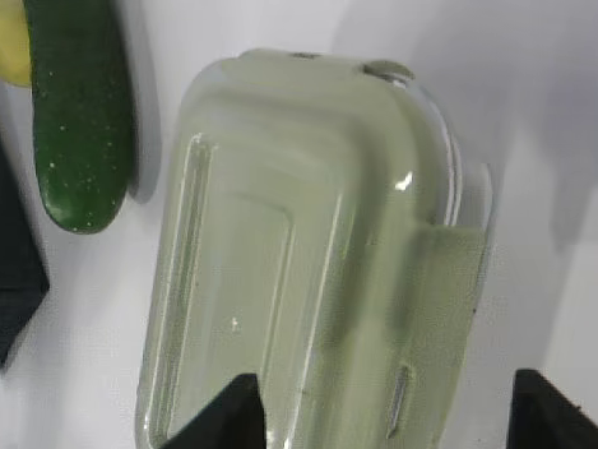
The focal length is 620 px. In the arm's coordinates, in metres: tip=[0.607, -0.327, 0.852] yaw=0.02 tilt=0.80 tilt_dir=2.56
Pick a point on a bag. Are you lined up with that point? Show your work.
Bag: at (3, 282)
Going straight down, the gripper lands at: (543, 369)
Offset right in the image ~ -0.328 m
Offset up in the image ~ 0.025 m
Image right, in the arm's axes = (cos(yaw), sin(yaw)) = (cos(0.02), sin(0.02)) = (1.000, 0.020)
Image up, in the arm's axes = (-sin(yaw), cos(yaw)) = (-0.020, 1.000)
Move = offset right * image right + offset up * image up = -0.328 * (1.000, 0.020) + 0.025 * (-0.020, 1.000) = (-0.329, 0.018) m
Goal = tip + move = (0.607, -0.327) + (-0.329, 0.018) = (0.278, -0.309) m
Length of the move = sqrt((-0.329)**2 + 0.018**2) = 0.329 m
Lined up (within 0.02 m)? 0.329 >= 0.02, so no
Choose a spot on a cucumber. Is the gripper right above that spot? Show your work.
Cucumber: at (80, 115)
Going straight down, the gripper lands at: (543, 369)
Offset right in the image ~ -0.214 m
Offset up in the image ~ 0.101 m
Image right, in the arm's axes = (cos(yaw), sin(yaw)) = (cos(0.02), sin(0.02)) = (1.000, 0.020)
Image up, in the arm's axes = (-sin(yaw), cos(yaw)) = (-0.020, 1.000)
Move = offset right * image right + offset up * image up = -0.214 * (1.000, 0.020) + 0.101 * (-0.020, 1.000) = (-0.216, 0.097) m
Goal = tip + move = (0.607, -0.327) + (-0.216, 0.097) = (0.391, -0.230) m
Length of the move = sqrt((-0.216)**2 + 0.097**2) = 0.237 m
Lined up (within 0.02 m)? 0.237 >= 0.02, so no
